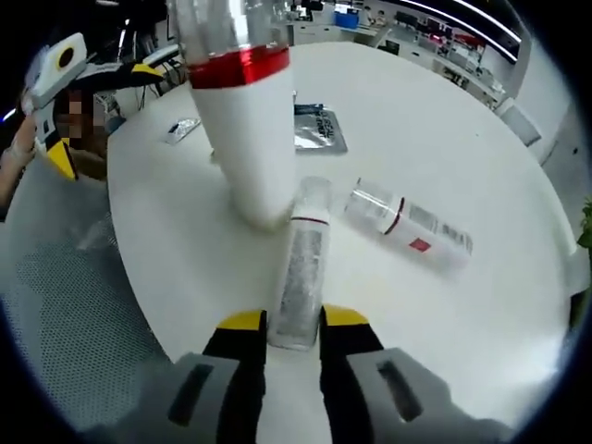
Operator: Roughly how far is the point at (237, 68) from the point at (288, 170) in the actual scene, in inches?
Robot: 2.7
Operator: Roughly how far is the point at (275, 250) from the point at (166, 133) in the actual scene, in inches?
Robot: 11.2
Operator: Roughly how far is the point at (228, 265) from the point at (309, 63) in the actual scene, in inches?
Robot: 20.6
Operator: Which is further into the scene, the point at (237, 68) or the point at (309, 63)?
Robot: point at (309, 63)
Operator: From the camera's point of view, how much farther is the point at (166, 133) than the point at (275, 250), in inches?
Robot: 4.0
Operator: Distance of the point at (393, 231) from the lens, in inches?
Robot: 5.6
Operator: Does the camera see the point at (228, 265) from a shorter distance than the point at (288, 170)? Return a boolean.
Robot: False
